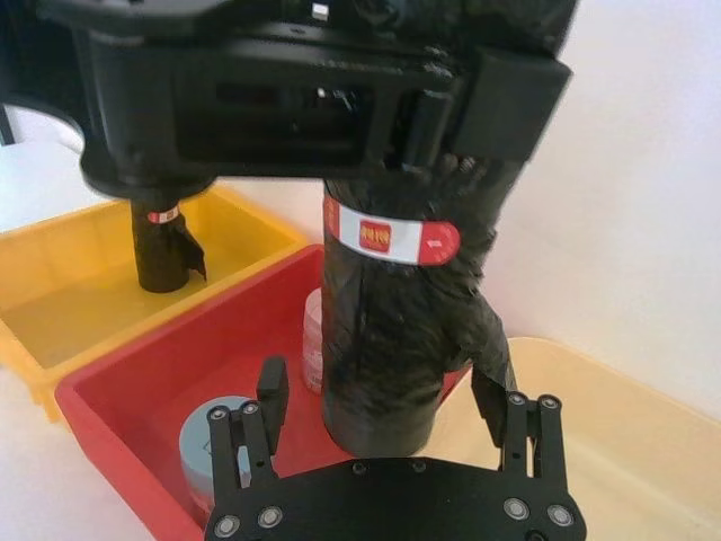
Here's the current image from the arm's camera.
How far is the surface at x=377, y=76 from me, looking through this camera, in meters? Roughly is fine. The depth is 0.08 meters.
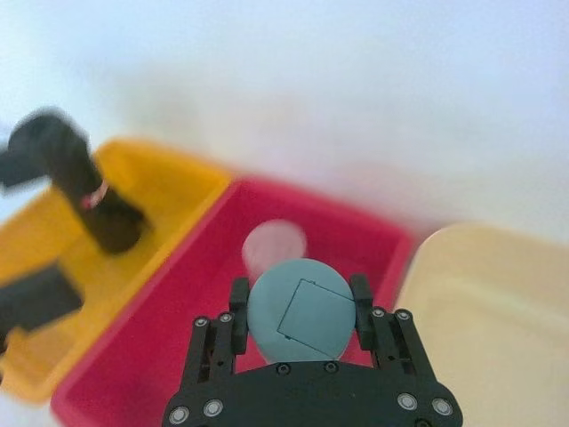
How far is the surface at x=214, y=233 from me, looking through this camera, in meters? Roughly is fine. The depth is 0.33 meters.
